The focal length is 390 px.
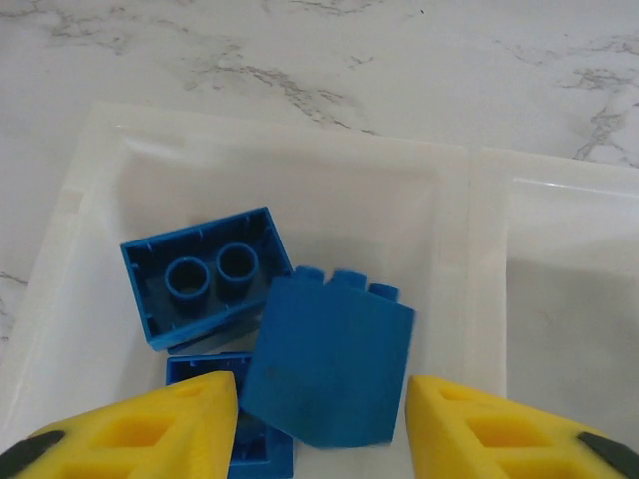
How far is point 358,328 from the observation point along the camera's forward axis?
0.098 meters

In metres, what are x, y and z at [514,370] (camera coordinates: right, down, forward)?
(0.088, 0.058, 0.175)

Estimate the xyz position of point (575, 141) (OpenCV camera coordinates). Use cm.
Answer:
(13.8, -5.5, 21.0)

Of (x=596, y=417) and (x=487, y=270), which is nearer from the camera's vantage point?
(x=487, y=270)

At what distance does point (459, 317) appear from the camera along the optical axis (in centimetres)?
10.3

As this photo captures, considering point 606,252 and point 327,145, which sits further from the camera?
point 606,252

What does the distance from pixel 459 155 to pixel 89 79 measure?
0.682ft

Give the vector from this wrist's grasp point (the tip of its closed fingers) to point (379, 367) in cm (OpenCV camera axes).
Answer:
(1.5, -0.5, 0.5)

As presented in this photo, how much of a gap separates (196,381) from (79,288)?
0.180ft

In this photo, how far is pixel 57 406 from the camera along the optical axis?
0.112 meters

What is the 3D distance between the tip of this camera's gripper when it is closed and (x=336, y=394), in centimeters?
0.4

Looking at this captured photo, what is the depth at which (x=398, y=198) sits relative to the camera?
0.431 ft

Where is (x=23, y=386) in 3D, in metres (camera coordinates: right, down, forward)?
(-0.076, 0.037, 0.100)

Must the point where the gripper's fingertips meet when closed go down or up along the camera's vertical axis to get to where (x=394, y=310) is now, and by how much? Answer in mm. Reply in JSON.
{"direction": "up", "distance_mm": 18}

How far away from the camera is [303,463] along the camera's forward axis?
16.4 cm

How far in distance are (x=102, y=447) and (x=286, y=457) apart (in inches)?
3.17

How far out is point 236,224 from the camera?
13.0 cm

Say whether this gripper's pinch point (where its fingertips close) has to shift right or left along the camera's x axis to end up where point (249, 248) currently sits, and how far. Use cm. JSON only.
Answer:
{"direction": "left", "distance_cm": 2.3}

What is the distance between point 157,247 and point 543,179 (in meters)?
0.121

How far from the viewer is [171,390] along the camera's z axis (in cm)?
7.9

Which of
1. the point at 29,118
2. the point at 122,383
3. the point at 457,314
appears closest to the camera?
the point at 457,314

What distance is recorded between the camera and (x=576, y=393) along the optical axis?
0.173 m

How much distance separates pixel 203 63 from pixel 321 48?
6.8 centimetres

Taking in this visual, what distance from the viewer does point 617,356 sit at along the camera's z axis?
0.177 metres

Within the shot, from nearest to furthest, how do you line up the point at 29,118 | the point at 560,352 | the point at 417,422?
the point at 417,422
the point at 560,352
the point at 29,118

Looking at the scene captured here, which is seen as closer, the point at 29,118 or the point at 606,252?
the point at 606,252
